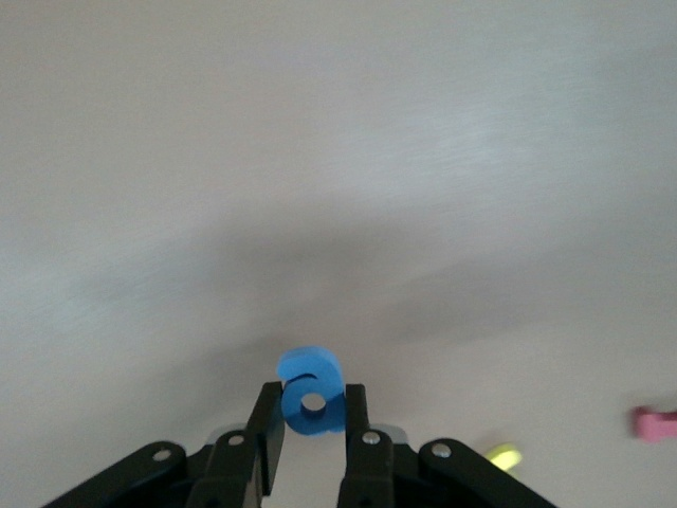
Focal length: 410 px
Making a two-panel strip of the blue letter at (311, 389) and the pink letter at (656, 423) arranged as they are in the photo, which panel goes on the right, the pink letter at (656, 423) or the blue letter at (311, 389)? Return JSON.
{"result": "the pink letter"}
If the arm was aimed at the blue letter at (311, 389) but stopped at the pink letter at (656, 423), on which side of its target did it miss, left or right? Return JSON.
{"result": "right"}
